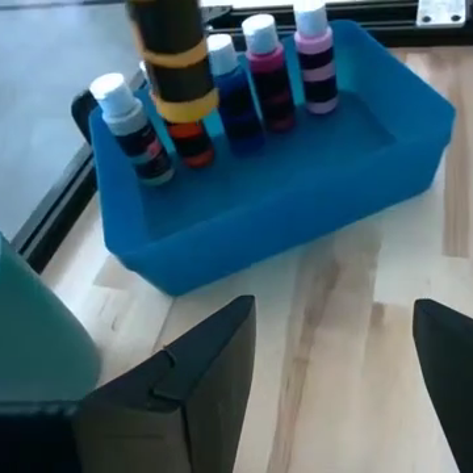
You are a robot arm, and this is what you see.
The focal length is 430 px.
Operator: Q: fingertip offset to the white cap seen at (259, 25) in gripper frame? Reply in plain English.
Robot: Looks like 4 centimetres left, 10 centimetres up and 28 centimetres forward.
